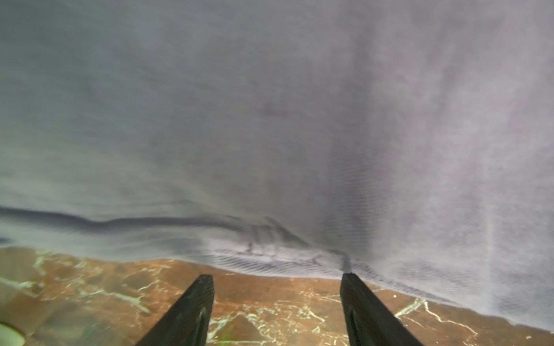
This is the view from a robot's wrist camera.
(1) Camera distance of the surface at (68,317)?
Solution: 167 millimetres.
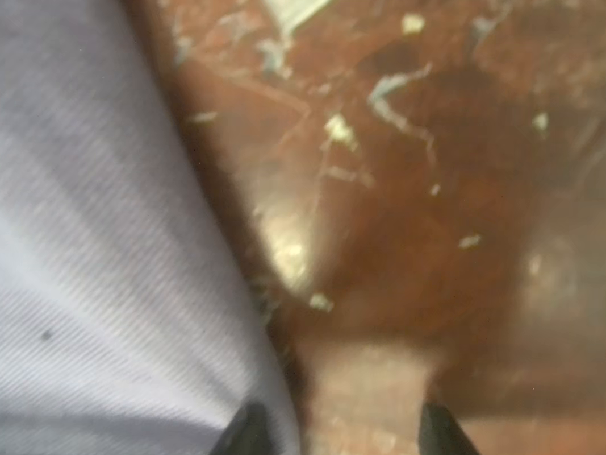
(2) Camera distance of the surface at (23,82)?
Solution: 76 millimetres.
